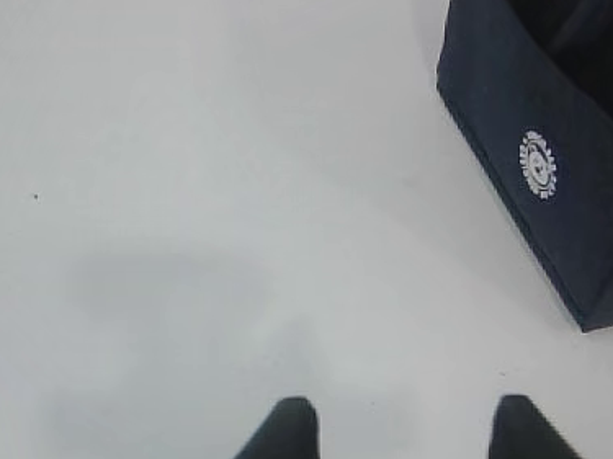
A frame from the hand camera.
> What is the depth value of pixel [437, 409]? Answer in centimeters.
37.4cm
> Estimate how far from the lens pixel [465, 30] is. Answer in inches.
17.3in
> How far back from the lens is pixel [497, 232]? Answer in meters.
0.437m
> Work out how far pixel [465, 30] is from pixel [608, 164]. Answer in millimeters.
140mm
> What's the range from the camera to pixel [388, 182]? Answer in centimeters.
46.8cm
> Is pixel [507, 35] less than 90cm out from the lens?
yes
